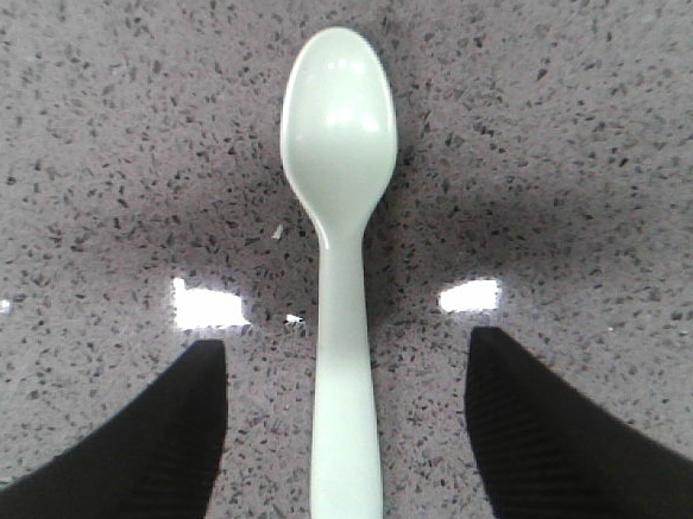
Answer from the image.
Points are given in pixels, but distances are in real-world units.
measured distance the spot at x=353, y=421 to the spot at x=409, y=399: 2 centimeters
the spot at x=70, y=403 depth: 20 centimeters
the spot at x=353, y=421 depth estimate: 19 centimeters
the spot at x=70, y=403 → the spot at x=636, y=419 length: 19 centimeters
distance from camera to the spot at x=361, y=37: 18 centimeters
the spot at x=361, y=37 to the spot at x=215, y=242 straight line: 8 centimeters
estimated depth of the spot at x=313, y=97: 17 centimeters
